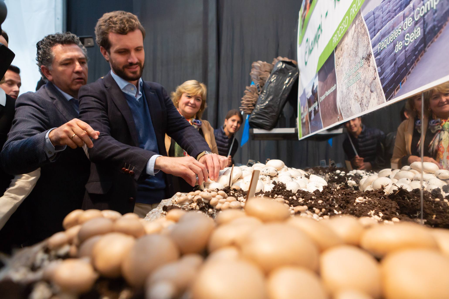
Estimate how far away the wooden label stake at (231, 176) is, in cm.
97.9
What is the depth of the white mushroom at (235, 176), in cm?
105.3
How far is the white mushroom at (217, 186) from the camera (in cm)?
95.8
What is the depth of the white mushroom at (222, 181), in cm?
101.7
